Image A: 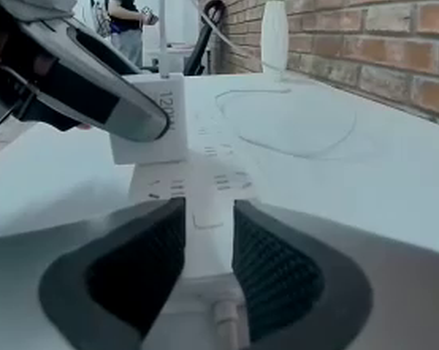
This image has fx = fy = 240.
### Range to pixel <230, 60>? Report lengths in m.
1.352 m

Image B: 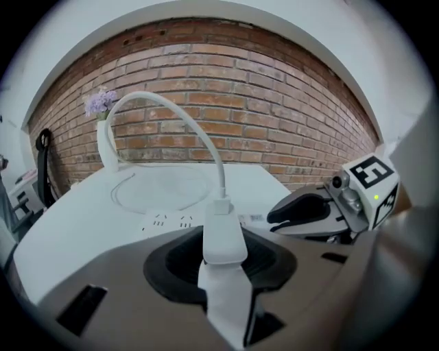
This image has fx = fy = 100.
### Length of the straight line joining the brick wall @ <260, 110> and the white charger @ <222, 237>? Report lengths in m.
0.506 m

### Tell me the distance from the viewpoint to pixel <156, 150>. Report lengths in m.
0.429 m

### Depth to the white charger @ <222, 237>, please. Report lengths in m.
0.084 m

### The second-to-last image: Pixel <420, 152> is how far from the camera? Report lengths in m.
0.243 m

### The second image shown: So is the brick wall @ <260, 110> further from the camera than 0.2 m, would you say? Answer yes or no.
yes

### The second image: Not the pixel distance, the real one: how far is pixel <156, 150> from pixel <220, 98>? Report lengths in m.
0.361 m

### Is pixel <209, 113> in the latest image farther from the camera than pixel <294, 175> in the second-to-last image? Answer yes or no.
yes

